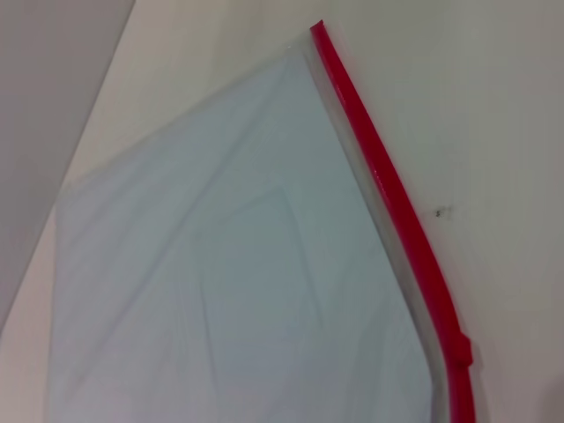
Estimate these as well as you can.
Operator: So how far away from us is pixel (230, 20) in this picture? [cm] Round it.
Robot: 42 cm
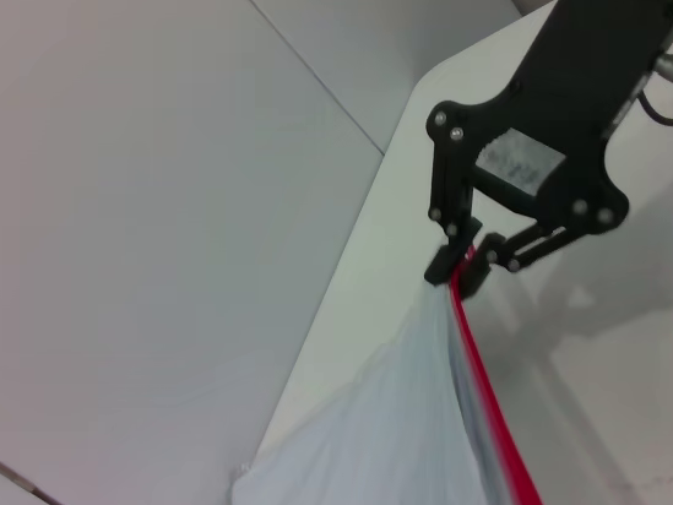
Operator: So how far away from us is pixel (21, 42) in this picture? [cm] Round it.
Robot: 41 cm
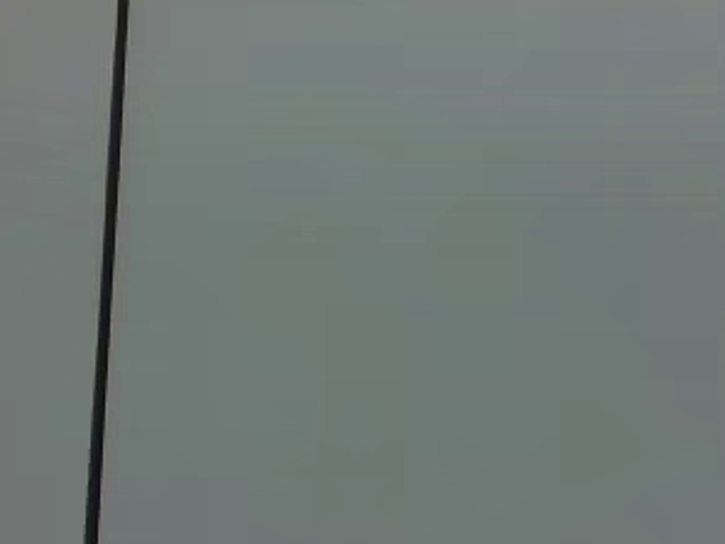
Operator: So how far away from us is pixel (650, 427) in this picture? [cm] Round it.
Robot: 39 cm
